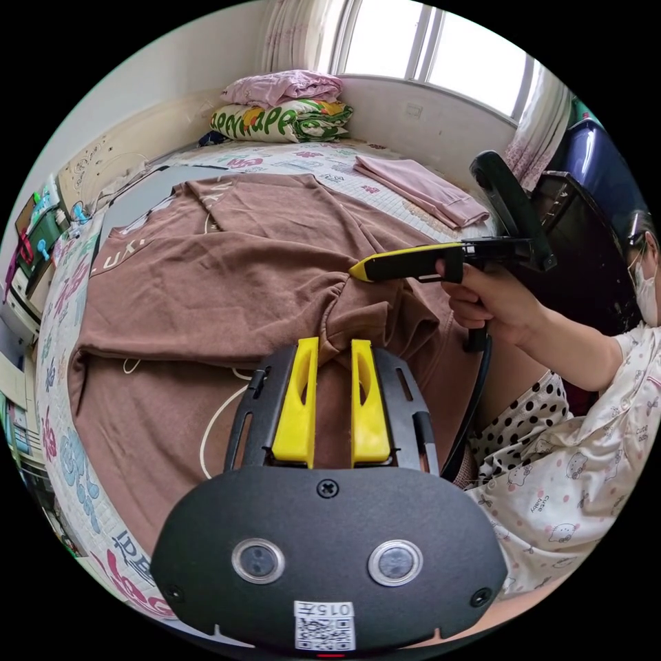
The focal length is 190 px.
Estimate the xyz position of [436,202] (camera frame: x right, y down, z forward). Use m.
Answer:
(0.413, -0.536, 0.591)

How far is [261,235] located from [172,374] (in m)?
0.323

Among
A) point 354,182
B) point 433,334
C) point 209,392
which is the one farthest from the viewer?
point 354,182

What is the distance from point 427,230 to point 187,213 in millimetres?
766

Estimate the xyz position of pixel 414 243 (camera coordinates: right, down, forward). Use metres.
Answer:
(0.207, -0.238, 0.429)

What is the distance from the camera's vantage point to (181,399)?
0.223 meters

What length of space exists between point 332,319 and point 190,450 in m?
0.269

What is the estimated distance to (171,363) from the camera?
24.3cm

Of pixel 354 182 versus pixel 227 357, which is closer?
pixel 227 357

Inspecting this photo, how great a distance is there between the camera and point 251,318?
28.3 centimetres

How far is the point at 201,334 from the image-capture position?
0.256 m

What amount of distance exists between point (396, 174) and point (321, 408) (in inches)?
39.49

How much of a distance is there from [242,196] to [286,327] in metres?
0.502

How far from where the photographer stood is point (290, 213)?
41.8 cm

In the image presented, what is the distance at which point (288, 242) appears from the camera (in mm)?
342

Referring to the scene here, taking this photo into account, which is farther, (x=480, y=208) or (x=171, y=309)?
(x=480, y=208)

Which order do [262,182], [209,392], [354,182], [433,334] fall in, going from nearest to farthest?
[209,392] → [433,334] → [262,182] → [354,182]

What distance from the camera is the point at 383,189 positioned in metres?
0.639

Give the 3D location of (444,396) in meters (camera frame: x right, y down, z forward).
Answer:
(0.165, 0.086, 0.251)

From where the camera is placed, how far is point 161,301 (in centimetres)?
27.6

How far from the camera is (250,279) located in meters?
0.314

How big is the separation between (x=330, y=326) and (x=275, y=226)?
301 mm

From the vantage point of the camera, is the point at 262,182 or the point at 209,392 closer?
the point at 209,392
